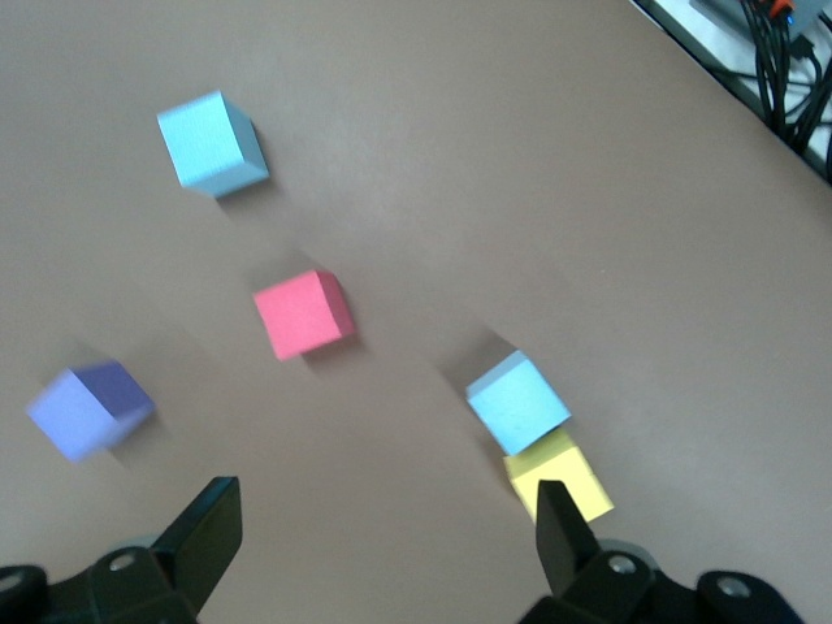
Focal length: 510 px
Prompt: Is the list [the purple cube near <94, 406>, the yellow block near <553, 458>] already sorted by image x from largest to smallest, with x growing rightward?
Response: no

Prompt: If objects were handed over in order from the top of the image to the bottom, which of the pink block near <304, 311> or the purple cube near <94, 406> would be handed over first?
Response: the pink block

Prompt: Which way, right or left in the camera's view, would the yellow block near <553, 458> move if kicked on the side turned away from the pink block near <304, 311>?
Response: left

Prompt: Scanning the photo from top to bottom, do you reach the yellow block near <553, 458> after the pink block near <304, 311>?
Response: yes

Prompt: If the purple cube near <94, 406> tows the pink block near <304, 311> behind it, which way is the pair heading in the image, left or right?
Response: left

